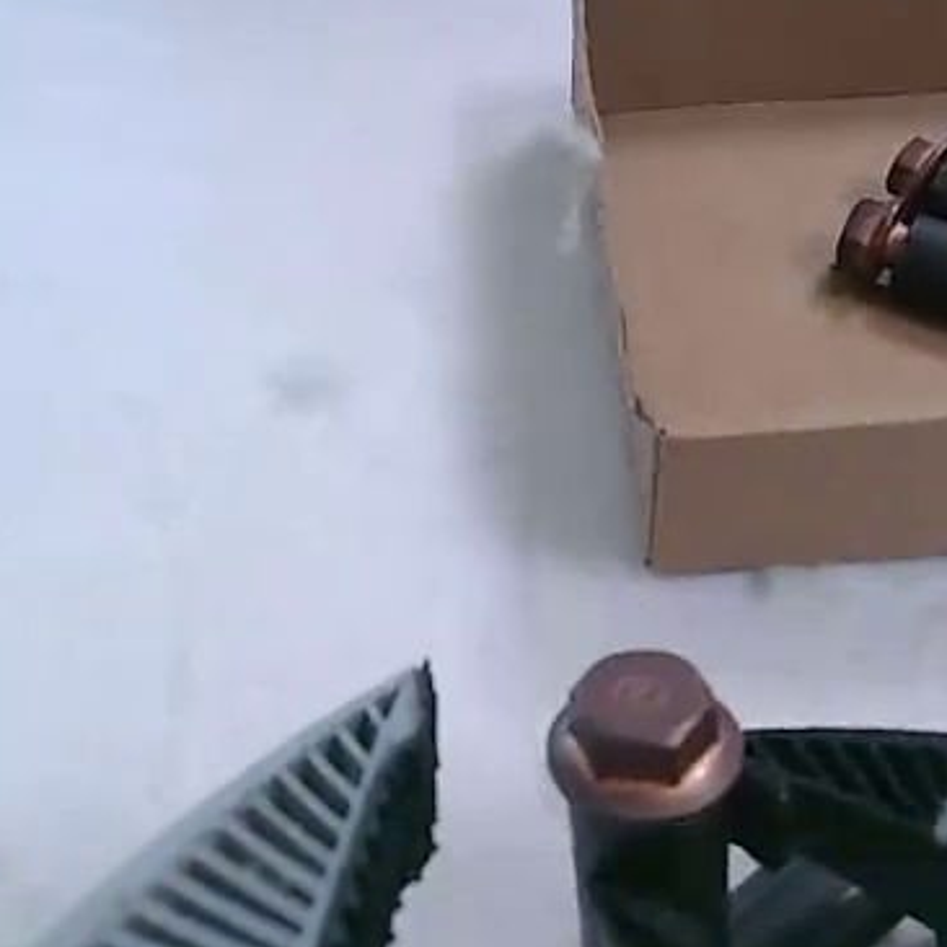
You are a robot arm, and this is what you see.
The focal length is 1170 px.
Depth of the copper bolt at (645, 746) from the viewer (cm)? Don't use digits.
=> twelve centimetres
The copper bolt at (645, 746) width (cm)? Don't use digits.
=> two centimetres
